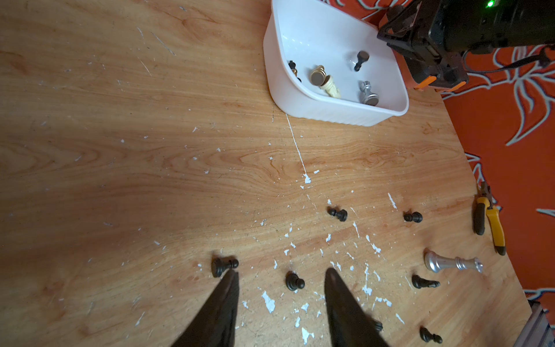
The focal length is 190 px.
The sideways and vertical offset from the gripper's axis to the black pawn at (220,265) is 55 mm to the left and 67 mm down.
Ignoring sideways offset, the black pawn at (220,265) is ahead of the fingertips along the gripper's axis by 59 mm.
